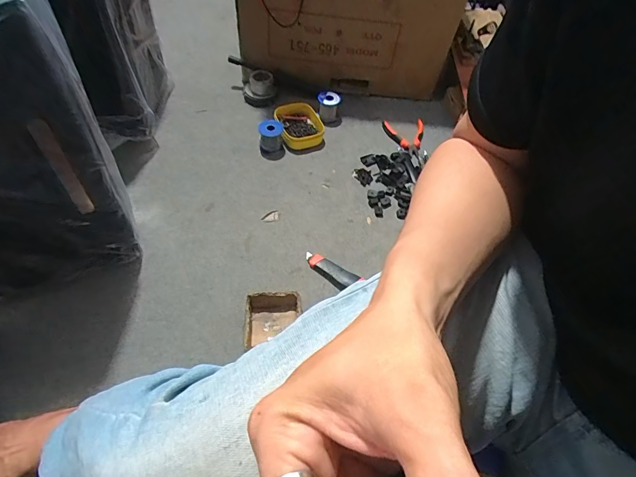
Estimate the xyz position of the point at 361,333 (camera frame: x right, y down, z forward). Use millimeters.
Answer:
(19, 42, 172)

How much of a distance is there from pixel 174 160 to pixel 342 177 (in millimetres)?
434

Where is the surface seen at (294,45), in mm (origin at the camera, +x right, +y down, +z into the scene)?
(-66, -545, 1103)

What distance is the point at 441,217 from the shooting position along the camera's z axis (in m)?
0.271

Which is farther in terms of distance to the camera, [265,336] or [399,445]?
[265,336]

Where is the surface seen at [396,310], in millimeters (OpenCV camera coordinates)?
(37, 34, 183)

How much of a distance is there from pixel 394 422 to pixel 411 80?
3.963ft

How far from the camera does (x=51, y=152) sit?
1.891 feet

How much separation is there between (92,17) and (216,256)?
0.504 m

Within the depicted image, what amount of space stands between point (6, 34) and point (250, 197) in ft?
1.825

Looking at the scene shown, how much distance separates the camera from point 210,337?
751 mm

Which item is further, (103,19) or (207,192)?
(207,192)

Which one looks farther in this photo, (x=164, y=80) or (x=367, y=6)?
(x=164, y=80)

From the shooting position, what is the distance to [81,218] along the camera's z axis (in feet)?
2.250

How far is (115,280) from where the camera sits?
2.598 feet

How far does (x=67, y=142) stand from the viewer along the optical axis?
0.579 metres

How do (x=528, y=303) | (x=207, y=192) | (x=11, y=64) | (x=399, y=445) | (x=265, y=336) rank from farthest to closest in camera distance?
(x=207, y=192) > (x=265, y=336) > (x=11, y=64) > (x=528, y=303) > (x=399, y=445)

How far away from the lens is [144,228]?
86.3 centimetres

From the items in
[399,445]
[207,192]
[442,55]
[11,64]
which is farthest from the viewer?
[442,55]

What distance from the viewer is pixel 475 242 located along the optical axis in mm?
274

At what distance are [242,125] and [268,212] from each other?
1.040 feet

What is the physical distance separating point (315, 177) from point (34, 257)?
0.617 meters

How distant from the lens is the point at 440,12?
1028mm
